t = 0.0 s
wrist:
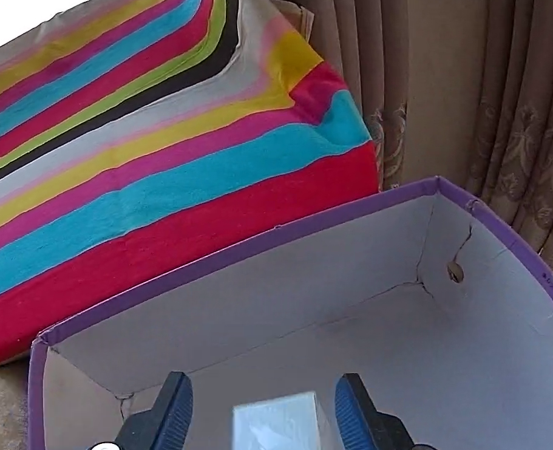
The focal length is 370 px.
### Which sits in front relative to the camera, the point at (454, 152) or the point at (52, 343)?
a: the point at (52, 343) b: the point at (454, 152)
a: the point at (52, 343)

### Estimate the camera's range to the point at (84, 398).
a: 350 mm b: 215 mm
b: 215 mm

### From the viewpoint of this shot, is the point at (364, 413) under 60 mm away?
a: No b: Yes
a: No

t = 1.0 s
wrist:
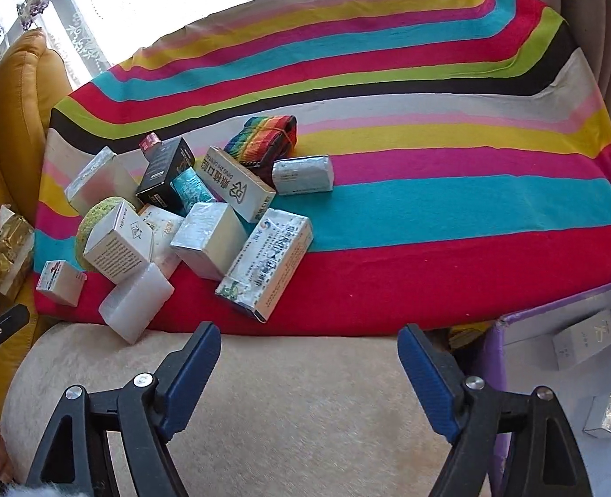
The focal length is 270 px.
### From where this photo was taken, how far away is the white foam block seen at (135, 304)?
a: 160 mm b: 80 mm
a: 160 mm

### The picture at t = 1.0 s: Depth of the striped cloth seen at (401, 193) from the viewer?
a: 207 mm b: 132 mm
a: 207 mm

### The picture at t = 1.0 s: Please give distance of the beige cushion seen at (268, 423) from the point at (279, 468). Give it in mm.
22 mm

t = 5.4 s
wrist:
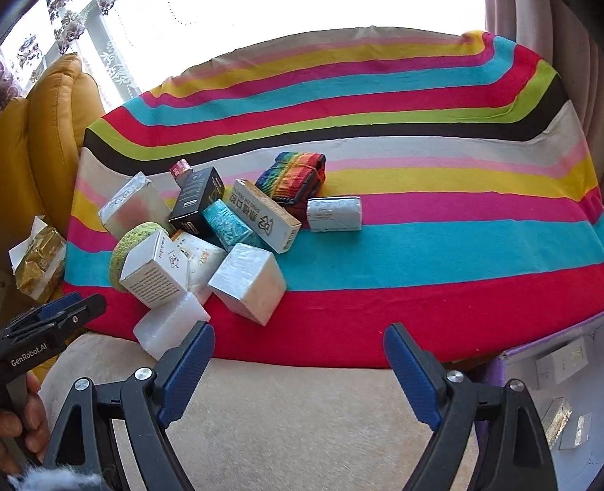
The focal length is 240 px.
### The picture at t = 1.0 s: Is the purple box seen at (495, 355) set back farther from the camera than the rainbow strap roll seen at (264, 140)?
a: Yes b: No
b: No

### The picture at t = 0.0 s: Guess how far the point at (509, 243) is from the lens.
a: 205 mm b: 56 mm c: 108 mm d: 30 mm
a: 205 mm

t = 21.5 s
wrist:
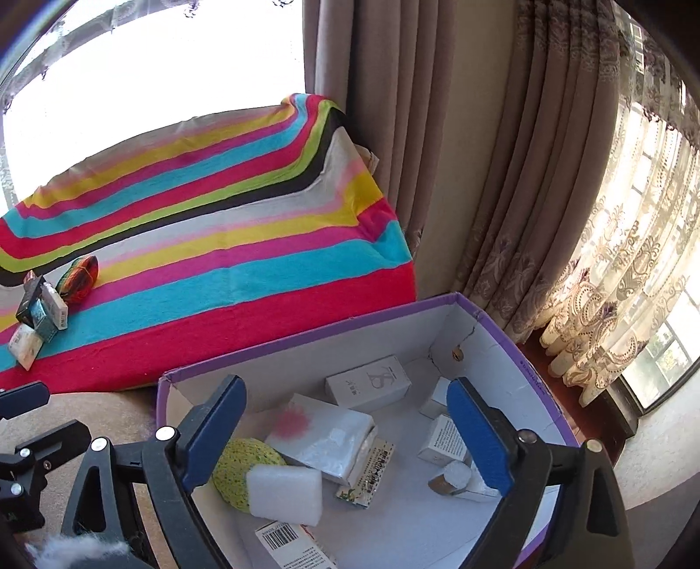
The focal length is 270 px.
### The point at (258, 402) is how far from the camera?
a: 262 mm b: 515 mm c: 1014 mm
a: 262 mm

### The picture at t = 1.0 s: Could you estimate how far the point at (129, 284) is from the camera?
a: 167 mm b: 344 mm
a: 167 mm

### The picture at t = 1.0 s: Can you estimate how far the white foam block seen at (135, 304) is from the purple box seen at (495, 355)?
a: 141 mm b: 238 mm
b: 238 mm

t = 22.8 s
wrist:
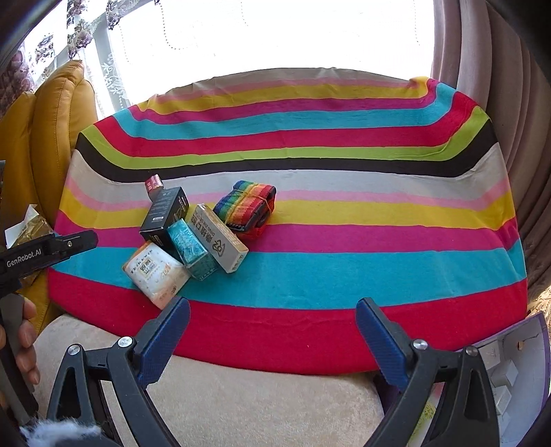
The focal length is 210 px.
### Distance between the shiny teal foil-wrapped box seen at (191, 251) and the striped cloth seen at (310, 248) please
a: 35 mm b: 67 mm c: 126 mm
c: 126 mm

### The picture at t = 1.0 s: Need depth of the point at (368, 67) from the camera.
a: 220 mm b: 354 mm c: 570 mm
b: 354 mm

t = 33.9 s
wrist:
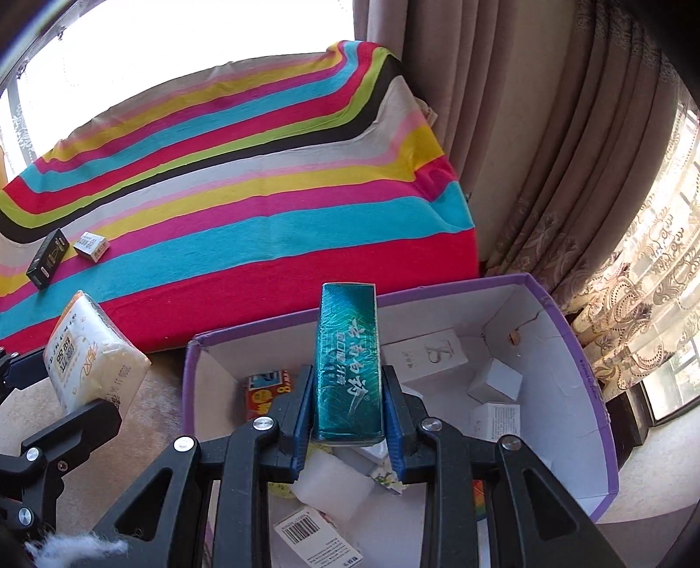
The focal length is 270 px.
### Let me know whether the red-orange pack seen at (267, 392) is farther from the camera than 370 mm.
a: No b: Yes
a: No

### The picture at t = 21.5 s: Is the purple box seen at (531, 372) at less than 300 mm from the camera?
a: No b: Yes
b: Yes

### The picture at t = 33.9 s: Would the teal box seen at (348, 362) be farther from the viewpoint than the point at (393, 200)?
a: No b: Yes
a: No

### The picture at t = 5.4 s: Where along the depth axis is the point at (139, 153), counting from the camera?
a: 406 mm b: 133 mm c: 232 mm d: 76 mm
a: 406 mm

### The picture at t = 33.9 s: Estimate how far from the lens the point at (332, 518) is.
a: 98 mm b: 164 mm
b: 164 mm

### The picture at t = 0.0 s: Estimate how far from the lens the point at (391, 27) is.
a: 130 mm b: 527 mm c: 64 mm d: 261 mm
b: 527 mm

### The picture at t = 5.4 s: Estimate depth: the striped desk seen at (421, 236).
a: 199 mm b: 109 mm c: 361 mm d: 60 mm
a: 199 mm

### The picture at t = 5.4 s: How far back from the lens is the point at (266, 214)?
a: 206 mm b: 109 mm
a: 206 mm

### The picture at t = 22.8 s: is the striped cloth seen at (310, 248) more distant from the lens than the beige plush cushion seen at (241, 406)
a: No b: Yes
b: Yes

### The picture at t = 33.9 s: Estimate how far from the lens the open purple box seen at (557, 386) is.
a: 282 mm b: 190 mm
b: 190 mm

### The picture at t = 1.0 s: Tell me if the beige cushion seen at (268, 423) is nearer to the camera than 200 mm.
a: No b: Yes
b: Yes

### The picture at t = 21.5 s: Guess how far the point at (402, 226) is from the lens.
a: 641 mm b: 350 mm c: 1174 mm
a: 641 mm

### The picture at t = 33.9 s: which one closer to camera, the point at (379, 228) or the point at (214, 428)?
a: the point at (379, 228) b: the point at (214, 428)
b: the point at (214, 428)

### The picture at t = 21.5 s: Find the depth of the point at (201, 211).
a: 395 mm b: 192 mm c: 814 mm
a: 395 mm

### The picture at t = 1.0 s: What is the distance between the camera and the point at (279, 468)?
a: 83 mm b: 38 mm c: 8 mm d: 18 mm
a: 83 mm

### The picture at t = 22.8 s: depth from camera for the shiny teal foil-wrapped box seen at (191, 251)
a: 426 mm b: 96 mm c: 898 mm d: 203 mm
d: 203 mm

